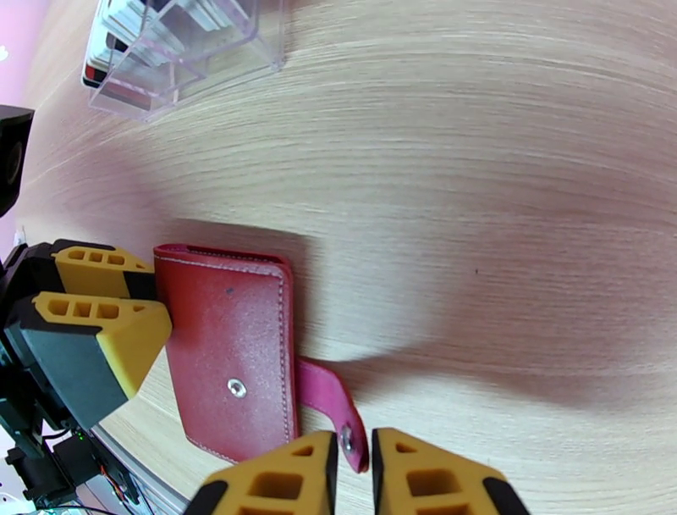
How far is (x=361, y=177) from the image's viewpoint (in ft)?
0.368

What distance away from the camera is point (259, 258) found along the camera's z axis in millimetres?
126

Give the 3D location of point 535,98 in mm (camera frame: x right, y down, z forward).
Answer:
(54, -49, 84)

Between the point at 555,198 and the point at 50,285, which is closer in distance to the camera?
the point at 555,198

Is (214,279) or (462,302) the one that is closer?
(462,302)

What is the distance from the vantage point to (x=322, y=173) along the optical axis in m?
0.118

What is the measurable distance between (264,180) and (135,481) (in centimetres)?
37.7

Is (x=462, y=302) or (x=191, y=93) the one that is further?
(x=191, y=93)

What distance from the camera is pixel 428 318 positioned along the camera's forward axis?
111 mm

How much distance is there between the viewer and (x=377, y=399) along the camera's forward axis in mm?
125

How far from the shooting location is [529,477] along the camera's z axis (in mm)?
104

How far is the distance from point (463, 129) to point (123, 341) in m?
0.138

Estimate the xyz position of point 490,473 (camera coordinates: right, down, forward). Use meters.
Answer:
(0.030, 0.045, 0.062)

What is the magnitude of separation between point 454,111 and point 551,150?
31 millimetres

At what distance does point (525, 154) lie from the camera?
8.9 cm

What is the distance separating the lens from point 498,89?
8.8 cm

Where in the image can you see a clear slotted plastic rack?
(187, 41)

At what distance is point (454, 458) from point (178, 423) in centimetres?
19.1
